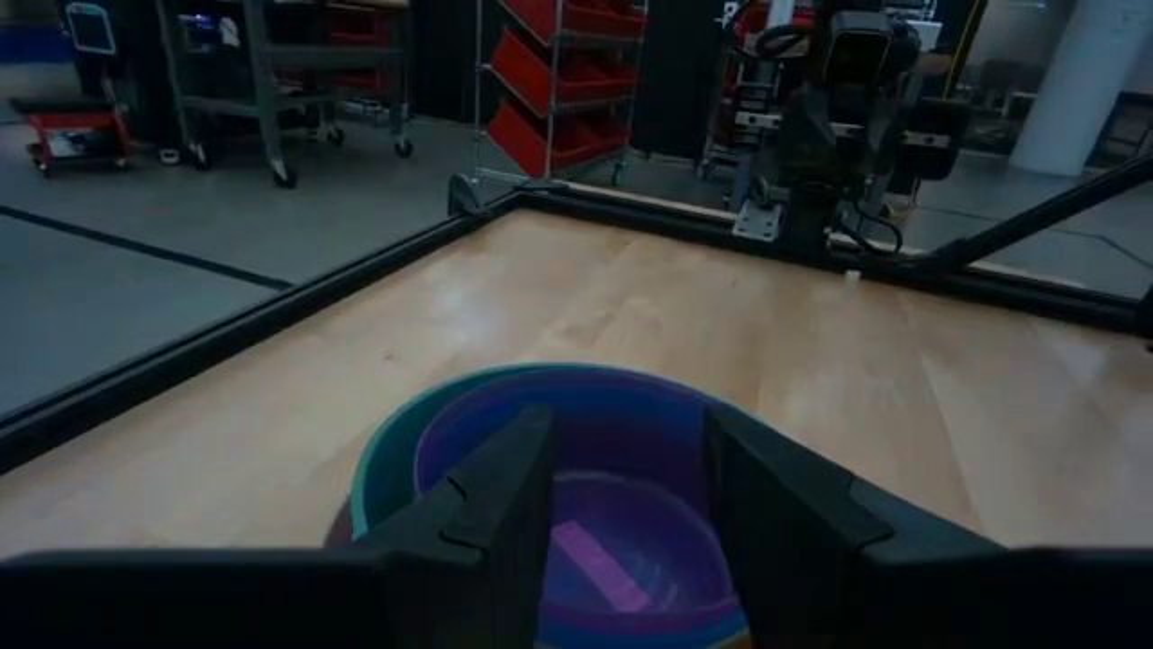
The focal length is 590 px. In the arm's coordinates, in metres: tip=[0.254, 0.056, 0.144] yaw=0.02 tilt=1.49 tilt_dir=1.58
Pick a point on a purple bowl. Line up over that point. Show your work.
Purple bowl: at (613, 433)
Spot straight below the gripper: below the image
Offset right in the image ~ 0.012 m
Offset up in the image ~ 0.105 m
Image right, in the arm's axes = (cos(yaw), sin(yaw)) = (cos(0.02), sin(0.02)) = (1.000, 0.020)
Image up, in the arm's axes = (-sin(yaw), cos(yaw)) = (-0.020, 1.000)
Move = offset right * image right + offset up * image up = 0.012 * (1.000, 0.020) + 0.105 * (-0.020, 1.000) = (0.010, 0.105) m
Goal = tip + move = (0.254, 0.056) + (0.010, 0.105) = (0.264, 0.161) m
Length of the move = sqrt(0.010**2 + 0.105**2) = 0.105 m
Lined up before moving (within 0.02 m)? 0.105 >= 0.02, so no
